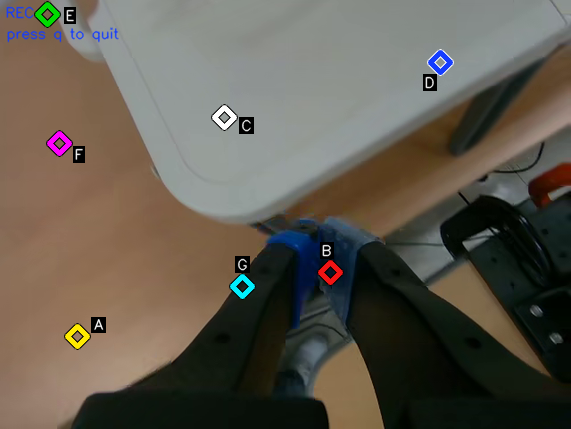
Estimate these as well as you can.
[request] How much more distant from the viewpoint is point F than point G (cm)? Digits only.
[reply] 46.2
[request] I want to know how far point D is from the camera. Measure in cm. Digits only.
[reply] 22.1
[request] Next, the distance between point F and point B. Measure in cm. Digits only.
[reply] 58.5
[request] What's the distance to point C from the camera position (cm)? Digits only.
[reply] 23.8
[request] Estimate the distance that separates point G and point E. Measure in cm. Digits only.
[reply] 75.4
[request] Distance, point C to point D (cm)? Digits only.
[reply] 14.4
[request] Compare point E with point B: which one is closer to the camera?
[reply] point B
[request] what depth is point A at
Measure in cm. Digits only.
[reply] 48.2
